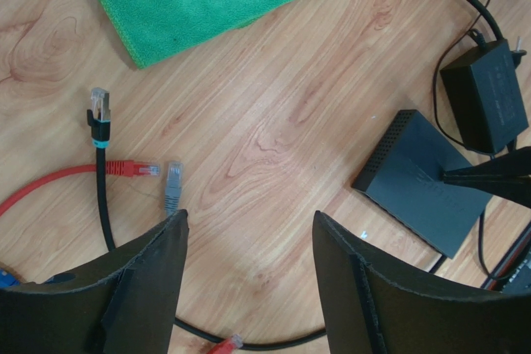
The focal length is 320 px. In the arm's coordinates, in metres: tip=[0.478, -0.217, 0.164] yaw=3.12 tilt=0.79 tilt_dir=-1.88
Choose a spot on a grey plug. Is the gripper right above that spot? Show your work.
Grey plug: pixel (174, 181)
Spot straight below the gripper: (205, 180)
Gap right in the image ≈ -0.028 m
Gap up in the image ≈ 0.000 m
Image right, in the arm's axes = (cos(yaw), sin(yaw)) = (cos(3.12), sin(3.12)) = (-1.000, 0.022)
Image up, in the arm's axes = (-sin(yaw), cos(yaw)) = (-0.022, -1.000)
Move = gap right * image right + gap up * image up = -0.028 * (-1.000, 0.022) + 0.000 * (-0.022, -1.000) = (0.028, -0.001) m
Target = tip + move = (0.478, -0.217) + (0.028, -0.001) = (0.506, -0.218) m
Length of the move = sqrt(0.028^2 + (-0.001)^2) = 0.028 m
Lined up (within 0.02 m)? 0.028 >= 0.02, so no
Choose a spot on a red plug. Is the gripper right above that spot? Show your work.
Red plug: pixel (136, 169)
Spot straight below the gripper: (205, 180)
Gap right in the image ≈ -0.059 m
Gap up in the image ≈ 0.012 m
Image right, in the arm's axes = (cos(yaw), sin(yaw)) = (cos(3.12), sin(3.12)) = (-1.000, 0.022)
Image up, in the arm's axes = (-sin(yaw), cos(yaw)) = (-0.022, -1.000)
Move = gap right * image right + gap up * image up = -0.059 * (-1.000, 0.022) + 0.012 * (-0.022, -1.000) = (0.059, -0.013) m
Target = tip + move = (0.478, -0.217) + (0.059, -0.013) = (0.537, -0.230) m
Length of the move = sqrt(0.059^2 + (-0.013)^2) = 0.060 m
Lined up (within 0.02 m)? 0.060 >= 0.02, so no
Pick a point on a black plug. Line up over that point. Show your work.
Black plug: pixel (100, 103)
Spot straight below the gripper: (205, 180)
Gap right in the image ≈ -0.079 m
Gap up in the image ≈ 0.061 m
Image right, in the arm's axes = (cos(yaw), sin(yaw)) = (cos(3.12), sin(3.12)) = (-1.000, 0.022)
Image up, in the arm's axes = (-sin(yaw), cos(yaw)) = (-0.022, -1.000)
Move = gap right * image right + gap up * image up = -0.079 * (-1.000, 0.022) + 0.061 * (-0.022, -1.000) = (0.078, -0.063) m
Target = tip + move = (0.478, -0.217) + (0.078, -0.063) = (0.556, -0.280) m
Length of the move = sqrt(0.078^2 + (-0.063)^2) = 0.100 m
Already lined up (within 0.02 m)? 0.100 >= 0.02, so no
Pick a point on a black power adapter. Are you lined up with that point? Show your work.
Black power adapter: pixel (485, 96)
Spot straight below the gripper: (205, 180)
Gap right in the image ≈ 0.285 m
Gap up in the image ≈ 0.086 m
Image right, in the arm's axes = (cos(yaw), sin(yaw)) = (cos(3.12), sin(3.12)) = (-1.000, 0.022)
Image up, in the arm's axes = (-sin(yaw), cos(yaw)) = (-0.022, -1.000)
Move = gap right * image right + gap up * image up = 0.285 * (-1.000, 0.022) + 0.086 * (-0.022, -1.000) = (-0.287, -0.080) m
Target = tip + move = (0.478, -0.217) + (-0.287, -0.080) = (0.191, -0.297) m
Length of the move = sqrt((-0.287)^2 + (-0.080)^2) = 0.298 m
Lined up (within 0.02 m)? 0.298 >= 0.02, so no
